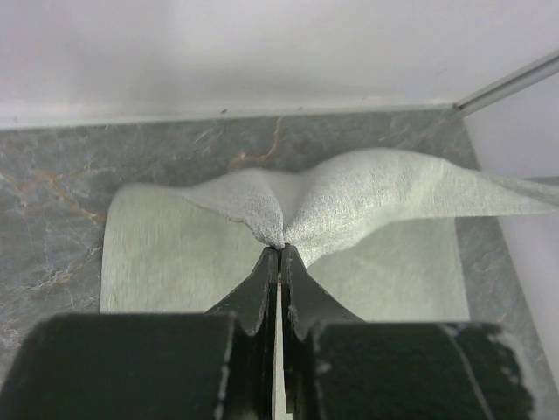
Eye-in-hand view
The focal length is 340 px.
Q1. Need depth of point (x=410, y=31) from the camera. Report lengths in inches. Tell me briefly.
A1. From the viewpoint of this photo, point (x=410, y=31) is 13.2 in away.

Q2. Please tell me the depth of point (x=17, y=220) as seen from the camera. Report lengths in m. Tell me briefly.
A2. The distance between the lens and point (x=17, y=220) is 0.248 m.

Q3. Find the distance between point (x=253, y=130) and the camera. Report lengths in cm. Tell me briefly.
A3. Point (x=253, y=130) has a depth from the camera of 37.7 cm.

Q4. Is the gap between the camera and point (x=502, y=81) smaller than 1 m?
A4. yes

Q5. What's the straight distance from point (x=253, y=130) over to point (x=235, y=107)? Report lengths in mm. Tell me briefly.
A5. The straight-line distance between point (x=253, y=130) and point (x=235, y=107) is 32 mm.

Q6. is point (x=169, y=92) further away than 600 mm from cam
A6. no

